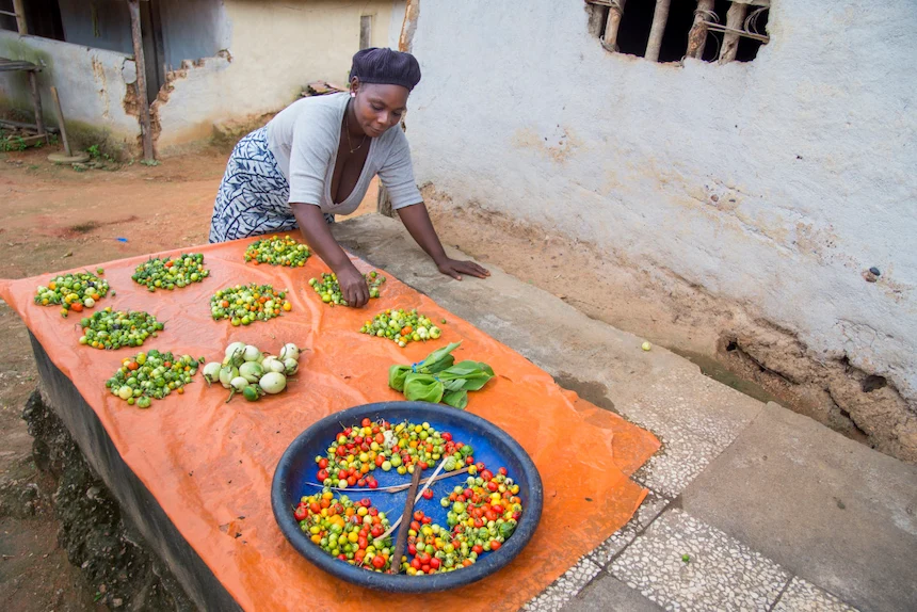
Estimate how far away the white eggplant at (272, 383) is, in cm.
255.3
